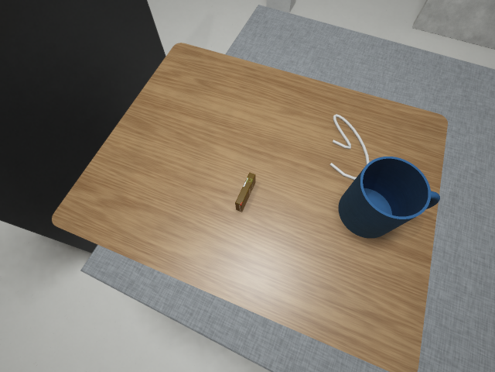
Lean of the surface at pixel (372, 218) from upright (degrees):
0
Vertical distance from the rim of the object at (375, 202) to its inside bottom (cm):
9
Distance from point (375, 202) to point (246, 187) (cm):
20
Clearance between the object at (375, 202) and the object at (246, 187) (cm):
13
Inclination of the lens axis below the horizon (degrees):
66
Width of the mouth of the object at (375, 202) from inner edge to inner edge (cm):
8
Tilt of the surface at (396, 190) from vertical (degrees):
0
